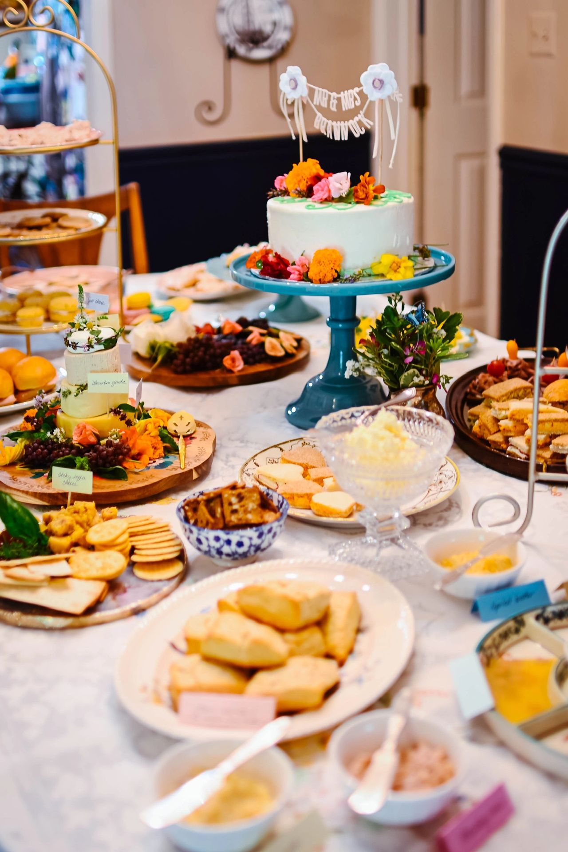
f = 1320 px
> Along the viewing direction, how far away is the blue ceramic cake stand at [342, 335]? (Unit: m) Roughly is fine.
1.8 meters.
> I want to know how far the butter knife at [211, 777] is from the camera. (Unit: m) Roughly is fine.
1.1 meters.
> What's the camera depth reading for the white frosted cake at [343, 227]? (Unit: m) Roughly is fine.
1.7 meters.
> Depth estimate for the glass footed bowl at [384, 479], please. (Unit: m) Roughly is fine.
1.4 meters.
> What's the depth of the spot at pixel [273, 696] in this frame? (Unit: m) Roughly is fine.
1.2 meters.
> Using depth, how far is the glass footed bowl at [384, 479] from the white frosted cake at [343, 227]? (Unit: m) Roughly is fine.
0.5 meters.
> How much distance separates the camera from the spot at pixel [17, 683]? (Unit: m) Roughly is fine.
1.3 meters.
